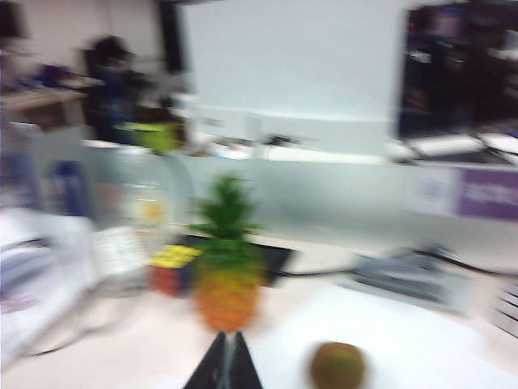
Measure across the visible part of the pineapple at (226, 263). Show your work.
Physical size ~ 20.9 cm
Opposite edges: (220, 177), (231, 331)
Size in the image = sqrt((231 - 220)**2 + (331 - 177)**2) = 154 px
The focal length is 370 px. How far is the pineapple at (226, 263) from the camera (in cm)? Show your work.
Depth = focal length * physical size / size in the image = 370 * 20.9 / 154 = 50.2 cm
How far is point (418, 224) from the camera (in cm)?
60.9
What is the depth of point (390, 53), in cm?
64.6
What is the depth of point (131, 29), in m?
3.498
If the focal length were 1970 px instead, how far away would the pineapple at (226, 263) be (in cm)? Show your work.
Depth = focal length * physical size / size in the image = 1970 * 20.9 / 154 = 267.4 cm
